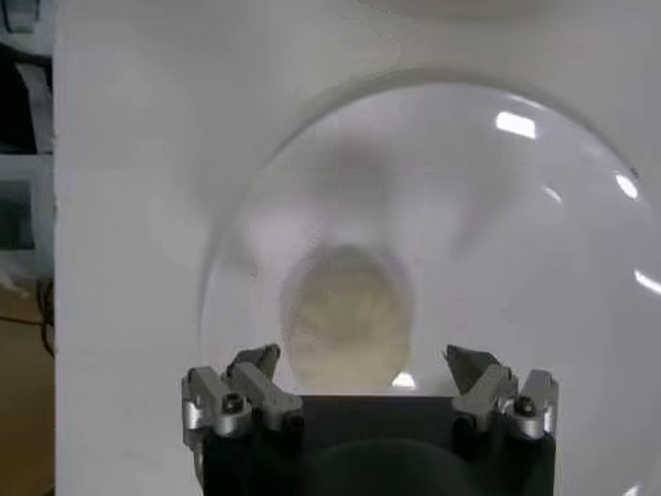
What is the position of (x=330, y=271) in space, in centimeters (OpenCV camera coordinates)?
(0.0, 1.5, 29.2)

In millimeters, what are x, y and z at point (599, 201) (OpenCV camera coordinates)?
(178, -31, 289)

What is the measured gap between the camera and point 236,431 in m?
0.14

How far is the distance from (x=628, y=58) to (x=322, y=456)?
0.35m

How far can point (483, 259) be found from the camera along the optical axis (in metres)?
0.30

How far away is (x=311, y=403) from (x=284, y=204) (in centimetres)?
15.0

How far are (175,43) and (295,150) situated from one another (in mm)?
115

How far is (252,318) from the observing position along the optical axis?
284 millimetres

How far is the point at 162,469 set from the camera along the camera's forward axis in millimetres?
289

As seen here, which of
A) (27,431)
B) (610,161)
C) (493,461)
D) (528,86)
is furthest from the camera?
(27,431)

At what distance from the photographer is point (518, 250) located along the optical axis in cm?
29.9

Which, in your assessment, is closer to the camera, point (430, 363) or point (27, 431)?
point (430, 363)

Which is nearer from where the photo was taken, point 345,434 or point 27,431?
point 345,434

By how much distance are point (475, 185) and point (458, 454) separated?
0.20m

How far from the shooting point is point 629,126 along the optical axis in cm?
31.3

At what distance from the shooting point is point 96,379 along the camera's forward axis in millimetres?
292

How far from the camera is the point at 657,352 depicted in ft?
0.95

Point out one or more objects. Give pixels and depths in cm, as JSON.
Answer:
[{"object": "plate", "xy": [634, 270], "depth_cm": 29.1}, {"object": "baozi", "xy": [345, 316], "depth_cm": 29.1}]
